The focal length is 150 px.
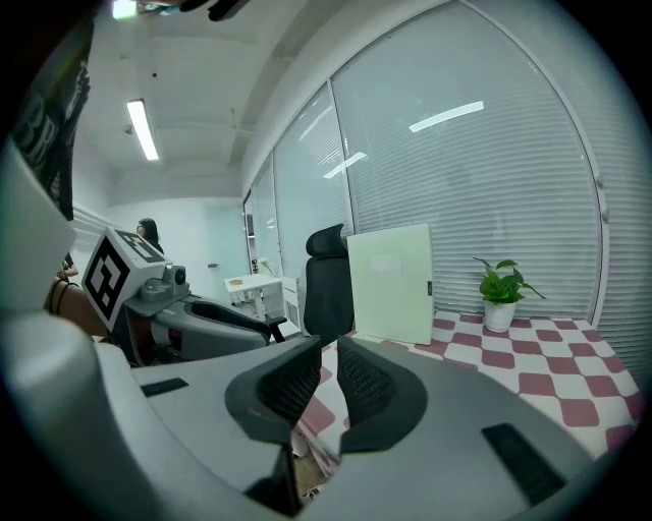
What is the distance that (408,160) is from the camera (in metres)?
0.574

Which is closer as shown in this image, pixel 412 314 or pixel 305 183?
pixel 412 314

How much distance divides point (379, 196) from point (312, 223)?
1.912 ft

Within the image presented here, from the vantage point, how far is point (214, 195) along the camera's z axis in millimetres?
2748

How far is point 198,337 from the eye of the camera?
0.292ft

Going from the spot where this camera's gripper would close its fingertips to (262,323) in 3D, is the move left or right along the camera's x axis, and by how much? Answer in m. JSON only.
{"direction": "left", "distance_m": 0.074}

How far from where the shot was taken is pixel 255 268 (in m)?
3.101

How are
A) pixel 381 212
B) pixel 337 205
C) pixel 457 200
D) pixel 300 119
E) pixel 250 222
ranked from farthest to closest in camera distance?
pixel 250 222, pixel 300 119, pixel 337 205, pixel 381 212, pixel 457 200

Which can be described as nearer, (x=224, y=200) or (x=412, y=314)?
(x=412, y=314)

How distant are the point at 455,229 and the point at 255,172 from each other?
8.931ft

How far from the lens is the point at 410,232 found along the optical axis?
352mm

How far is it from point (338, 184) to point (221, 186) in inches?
130.90

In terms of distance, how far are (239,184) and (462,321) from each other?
13.671ft

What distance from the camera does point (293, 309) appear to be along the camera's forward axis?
4.106 ft

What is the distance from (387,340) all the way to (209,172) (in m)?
4.200

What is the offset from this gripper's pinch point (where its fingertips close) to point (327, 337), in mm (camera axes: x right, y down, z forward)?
(1, 386, 708)

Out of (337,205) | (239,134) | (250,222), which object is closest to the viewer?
(337,205)

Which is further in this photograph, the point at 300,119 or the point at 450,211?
the point at 300,119

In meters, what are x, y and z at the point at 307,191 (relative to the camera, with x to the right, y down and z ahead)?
(-0.171, -0.545, 1.167)

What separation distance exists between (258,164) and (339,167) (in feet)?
6.140

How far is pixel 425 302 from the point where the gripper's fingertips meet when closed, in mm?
350

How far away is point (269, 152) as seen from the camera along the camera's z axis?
65.72 inches

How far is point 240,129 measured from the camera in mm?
2053

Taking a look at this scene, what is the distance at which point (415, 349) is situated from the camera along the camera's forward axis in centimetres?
34.3

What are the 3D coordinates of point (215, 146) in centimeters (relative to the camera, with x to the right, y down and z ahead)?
(-223.1, -225.1, 221.3)

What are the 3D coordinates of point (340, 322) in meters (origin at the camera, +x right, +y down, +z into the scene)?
(0.062, 0.318, 0.751)

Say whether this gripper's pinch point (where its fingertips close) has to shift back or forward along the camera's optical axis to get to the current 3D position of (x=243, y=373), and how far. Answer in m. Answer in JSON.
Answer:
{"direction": "back", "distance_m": 0.055}
